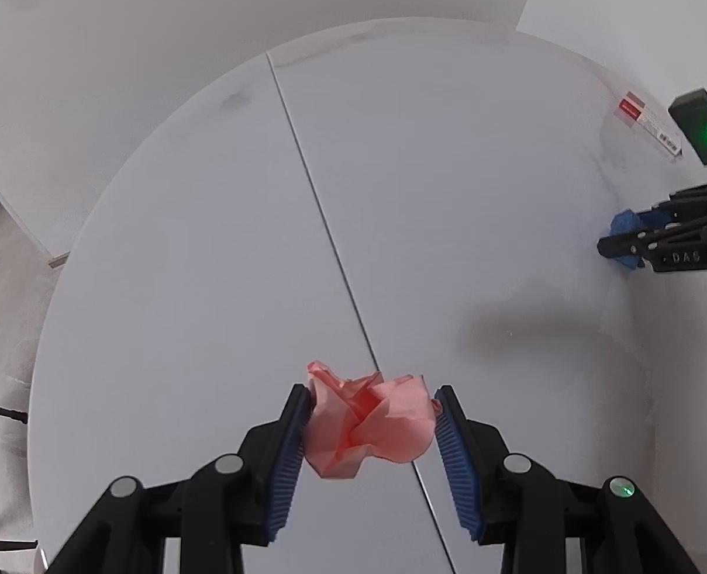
Looking at this photo, what's the depth of the point at (218, 405), in inches? Roughly is fine.
7 inches
Tell me the distance between the camera and the point at (69, 367). In inches, please. Roughly is fine.
7 inches
Camera-to-point at (240, 486) range, in inches? Roughly is fine.
3 inches
So how far away from us is the point at (418, 149) in this picture, in inches? Roughly is fine.
12 inches
